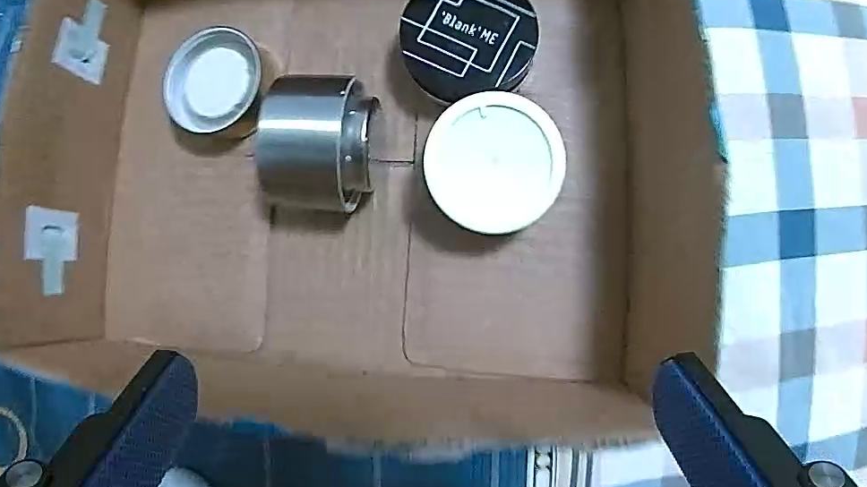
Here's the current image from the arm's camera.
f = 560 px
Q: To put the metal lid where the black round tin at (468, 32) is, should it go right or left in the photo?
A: right
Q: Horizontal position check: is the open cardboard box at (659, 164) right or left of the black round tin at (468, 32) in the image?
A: right
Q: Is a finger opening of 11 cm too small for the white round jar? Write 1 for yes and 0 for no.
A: 0
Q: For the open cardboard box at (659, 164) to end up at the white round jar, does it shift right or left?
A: left
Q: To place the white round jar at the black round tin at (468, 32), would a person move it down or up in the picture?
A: up
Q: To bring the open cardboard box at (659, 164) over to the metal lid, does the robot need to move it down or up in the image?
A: up
